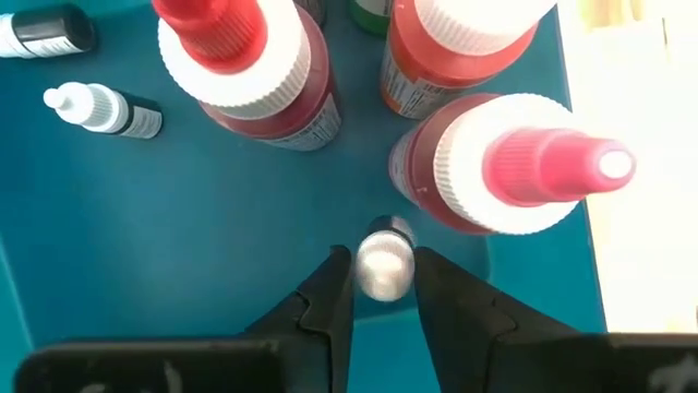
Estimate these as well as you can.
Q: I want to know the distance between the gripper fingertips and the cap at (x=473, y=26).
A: 0.068 m
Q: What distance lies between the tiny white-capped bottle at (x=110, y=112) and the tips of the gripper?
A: 0.115 m
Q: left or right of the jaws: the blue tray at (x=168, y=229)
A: Left
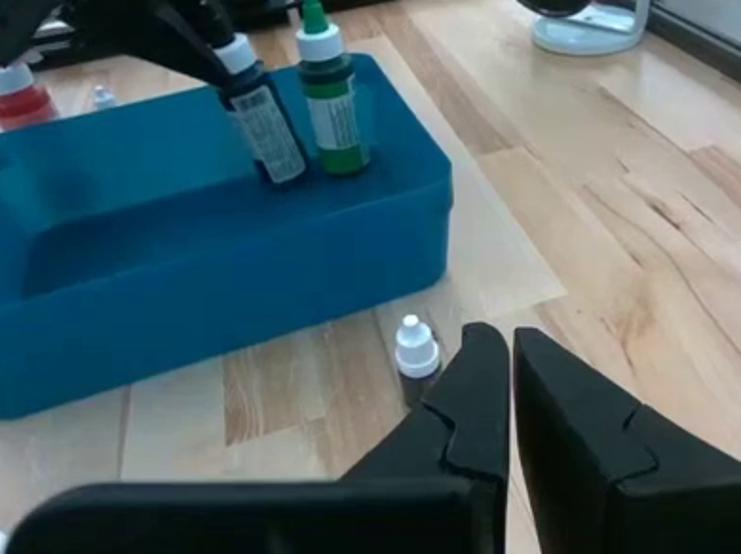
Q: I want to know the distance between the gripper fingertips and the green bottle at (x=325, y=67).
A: 0.307 m
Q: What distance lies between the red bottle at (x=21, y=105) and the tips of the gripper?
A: 0.415 m
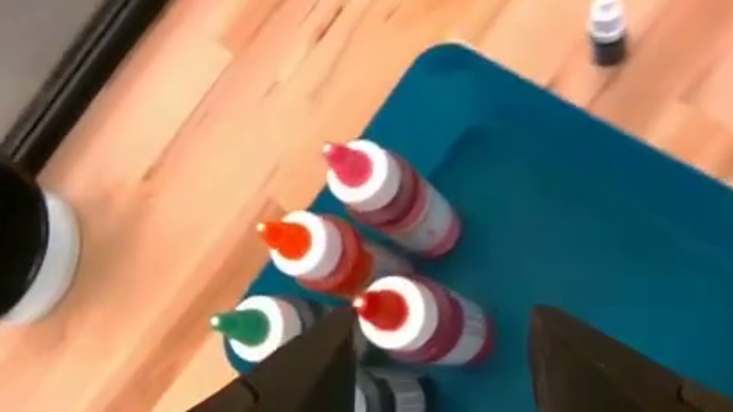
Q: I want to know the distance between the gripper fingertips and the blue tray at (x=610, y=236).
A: 0.204 m
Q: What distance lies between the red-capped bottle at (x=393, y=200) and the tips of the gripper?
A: 0.139 m
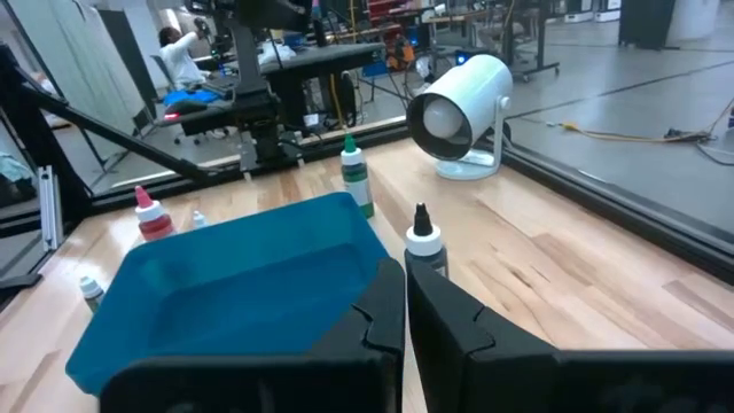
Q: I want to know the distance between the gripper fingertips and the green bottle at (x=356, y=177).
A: 0.386 m
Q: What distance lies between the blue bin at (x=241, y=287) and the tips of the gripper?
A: 0.363 m
